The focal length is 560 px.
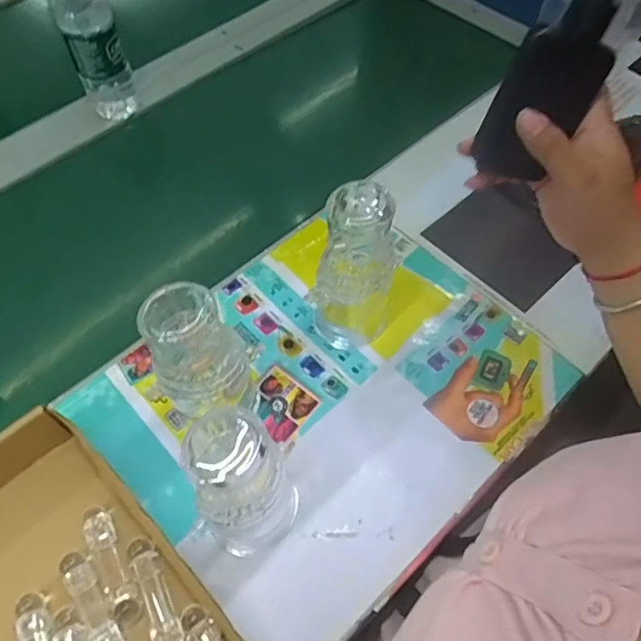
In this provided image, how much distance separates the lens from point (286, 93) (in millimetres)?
1219

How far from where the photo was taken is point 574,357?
0.563 metres

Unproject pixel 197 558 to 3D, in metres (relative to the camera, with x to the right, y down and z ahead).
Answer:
(-0.101, 0.197, 0.458)

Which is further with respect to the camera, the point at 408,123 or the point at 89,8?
the point at 408,123

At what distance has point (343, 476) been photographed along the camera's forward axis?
50.5cm

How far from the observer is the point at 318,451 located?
0.514 metres

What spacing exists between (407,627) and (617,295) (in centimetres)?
27.4

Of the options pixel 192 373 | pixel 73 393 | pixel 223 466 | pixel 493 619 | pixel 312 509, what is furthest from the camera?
pixel 73 393

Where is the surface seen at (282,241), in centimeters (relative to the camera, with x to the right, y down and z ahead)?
(-4.4, -9.1, 63.9)

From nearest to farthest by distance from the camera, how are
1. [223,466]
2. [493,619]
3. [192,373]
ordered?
1. [493,619]
2. [223,466]
3. [192,373]

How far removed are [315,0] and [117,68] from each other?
0.557m

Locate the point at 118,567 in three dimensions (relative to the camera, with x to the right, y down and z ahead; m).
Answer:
(-0.164, 0.201, 0.451)

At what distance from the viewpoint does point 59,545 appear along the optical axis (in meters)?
0.477

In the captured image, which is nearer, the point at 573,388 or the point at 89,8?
the point at 573,388

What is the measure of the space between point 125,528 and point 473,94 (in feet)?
3.125

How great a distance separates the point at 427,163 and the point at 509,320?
0.890 feet

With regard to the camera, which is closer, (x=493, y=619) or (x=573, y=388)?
(x=493, y=619)

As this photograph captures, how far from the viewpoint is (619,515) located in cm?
27.6

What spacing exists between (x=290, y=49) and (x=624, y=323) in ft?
3.007

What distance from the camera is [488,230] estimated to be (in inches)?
26.02

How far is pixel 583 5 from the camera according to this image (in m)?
0.323

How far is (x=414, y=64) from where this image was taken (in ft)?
3.359

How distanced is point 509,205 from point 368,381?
267mm
